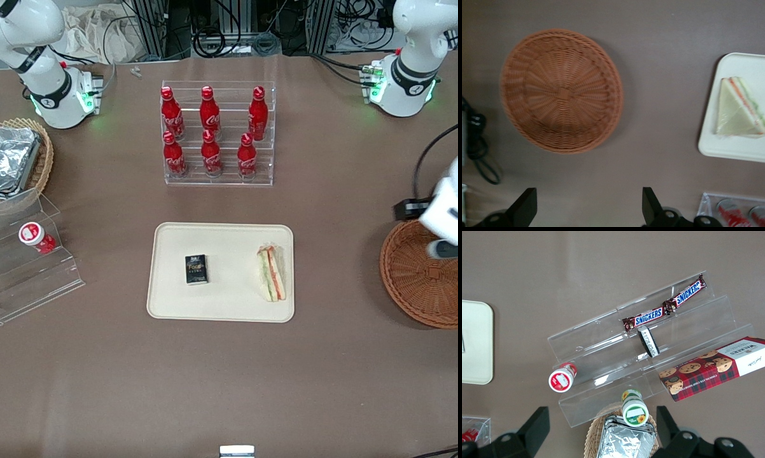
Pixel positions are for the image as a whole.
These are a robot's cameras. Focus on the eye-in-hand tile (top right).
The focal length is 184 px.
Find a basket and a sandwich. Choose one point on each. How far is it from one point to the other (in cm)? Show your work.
Basket: at (561, 89), depth ~ 46.4 cm
Sandwich: at (736, 111), depth ~ 45.7 cm
Gap across the image ~ 44.4 cm
Depth gap = 46.4 - 45.7 = 0.7 cm
Straight-line distance = sqrt(gap across the image**2 + depth gap**2) = sqrt(44.4**2 + 0.7**2) = 44.4 cm
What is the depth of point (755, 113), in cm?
43.6
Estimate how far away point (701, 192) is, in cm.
53.3
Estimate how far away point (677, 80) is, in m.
0.453
